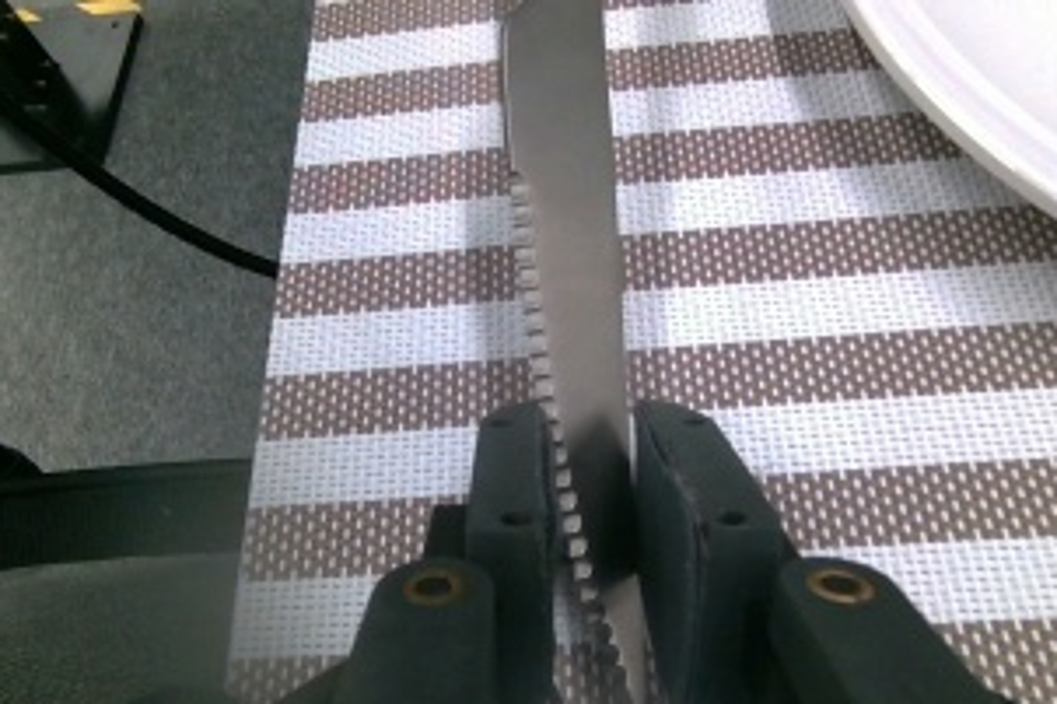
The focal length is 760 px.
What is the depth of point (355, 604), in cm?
11.0
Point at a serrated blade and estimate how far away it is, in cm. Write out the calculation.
Location: (558, 96)
Opposite edges: (532, 357), (619, 351)
Span in the image = √((619 − 532)² + (357 − 351)²) = 87 px
Physical span ≈ 1.1 cm
Depth = focal length × physical span ÷ span in the image = 760 × 1.1 ÷ 87 = 9.6 cm
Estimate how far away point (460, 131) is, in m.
0.14
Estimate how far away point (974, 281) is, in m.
0.12
